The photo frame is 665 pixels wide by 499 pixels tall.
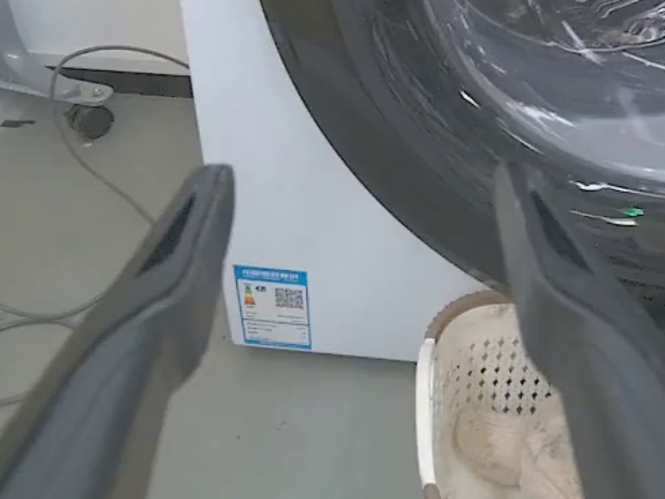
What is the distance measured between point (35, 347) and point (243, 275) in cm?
28.3

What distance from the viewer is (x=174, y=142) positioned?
104.4 centimetres

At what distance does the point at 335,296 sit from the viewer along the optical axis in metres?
0.622

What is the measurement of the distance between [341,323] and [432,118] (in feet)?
0.861

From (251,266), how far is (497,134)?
26.6cm

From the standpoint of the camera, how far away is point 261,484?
0.628 metres

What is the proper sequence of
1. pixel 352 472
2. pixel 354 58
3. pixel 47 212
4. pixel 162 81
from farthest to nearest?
pixel 162 81
pixel 47 212
pixel 352 472
pixel 354 58

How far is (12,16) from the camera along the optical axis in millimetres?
1053

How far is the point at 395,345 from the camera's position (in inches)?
25.85

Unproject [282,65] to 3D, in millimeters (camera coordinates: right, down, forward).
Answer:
(-37, -132, 466)

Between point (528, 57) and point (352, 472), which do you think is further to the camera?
point (352, 472)

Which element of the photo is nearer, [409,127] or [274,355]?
[409,127]

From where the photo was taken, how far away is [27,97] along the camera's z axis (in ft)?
3.847

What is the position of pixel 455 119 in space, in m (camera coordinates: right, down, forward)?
(0.085, -0.090, 0.449)

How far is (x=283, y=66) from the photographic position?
18.36 inches

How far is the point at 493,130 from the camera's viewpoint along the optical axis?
17.76 inches

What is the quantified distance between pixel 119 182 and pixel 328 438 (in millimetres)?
518

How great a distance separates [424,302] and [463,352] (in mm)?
58

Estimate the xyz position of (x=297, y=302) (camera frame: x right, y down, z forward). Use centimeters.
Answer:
(-3.3, 4.9, 63.8)

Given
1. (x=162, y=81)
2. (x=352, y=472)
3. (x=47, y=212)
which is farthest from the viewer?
(x=162, y=81)

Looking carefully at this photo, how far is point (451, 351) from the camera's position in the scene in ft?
1.859

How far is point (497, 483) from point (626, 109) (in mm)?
336
